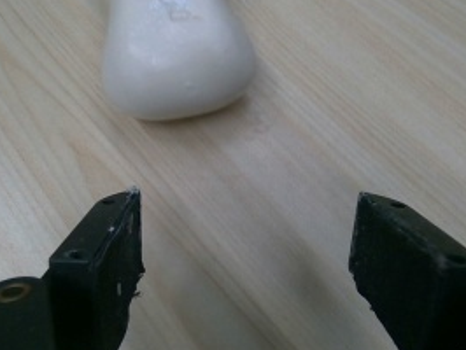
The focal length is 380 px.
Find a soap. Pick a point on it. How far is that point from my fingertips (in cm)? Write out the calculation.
Where the fingertips would meet: at (239, 210), depth ≈ 11.2 cm
Soap: at (177, 46), depth ≈ 11.6 cm
Forward = object depth - fingertip depth = 11.6 - 11.2 = 0.4 cm
Right of the fingertips ≈ -1.8 cm
Down from the fingertips ≈ -5.0 cm
Distance = √(forward² + right² + down²) = √(0.4² + (-1.8)² + (-5.0)²) = 5.3 cm
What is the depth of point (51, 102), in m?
0.14
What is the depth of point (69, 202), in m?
0.13
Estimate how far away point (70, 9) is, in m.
0.16
